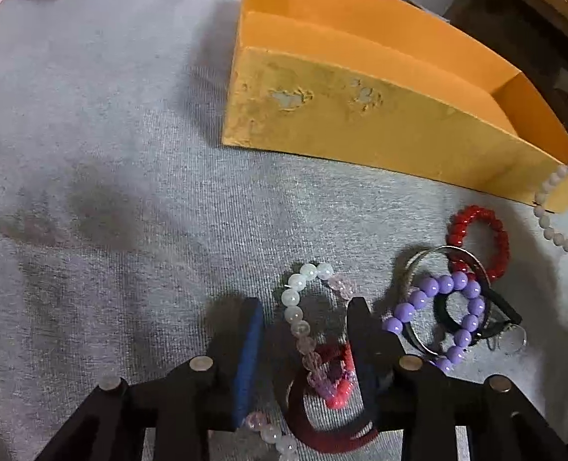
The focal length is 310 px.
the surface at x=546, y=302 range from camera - 6.8 inches.
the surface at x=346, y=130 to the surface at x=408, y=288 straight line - 3.4 inches.
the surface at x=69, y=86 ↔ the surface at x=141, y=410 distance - 8.2 inches.
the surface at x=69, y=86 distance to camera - 6.2 inches.
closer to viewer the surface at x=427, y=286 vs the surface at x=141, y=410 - The surface at x=141, y=410.
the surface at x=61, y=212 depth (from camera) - 4.7 inches.
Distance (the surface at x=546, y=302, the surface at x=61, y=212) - 13.0 inches.
